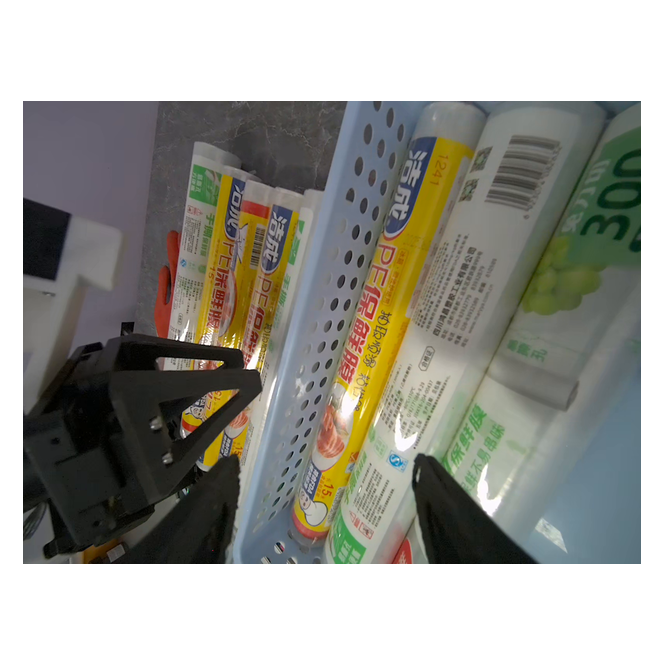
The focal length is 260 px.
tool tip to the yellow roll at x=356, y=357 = 3.6 inches
